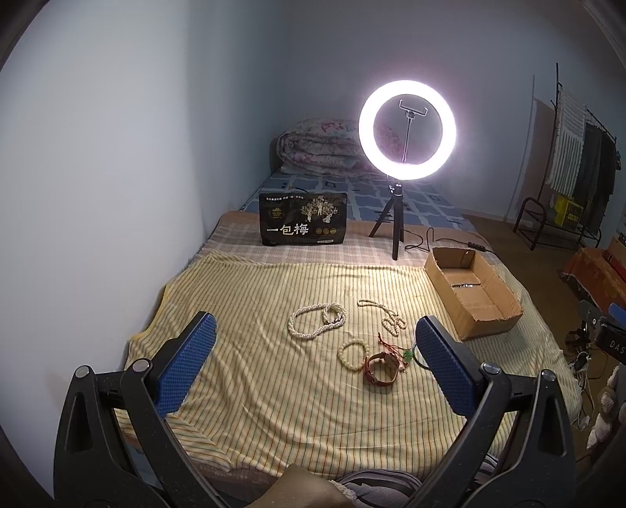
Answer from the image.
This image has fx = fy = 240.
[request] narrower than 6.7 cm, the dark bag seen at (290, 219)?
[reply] nope
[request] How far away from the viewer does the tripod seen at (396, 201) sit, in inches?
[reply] 24.3 in
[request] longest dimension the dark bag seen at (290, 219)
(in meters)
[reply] 0.233 m
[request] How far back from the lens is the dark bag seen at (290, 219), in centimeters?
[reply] 63.5 cm
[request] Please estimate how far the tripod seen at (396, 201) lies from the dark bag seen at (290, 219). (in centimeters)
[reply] 29.0 cm
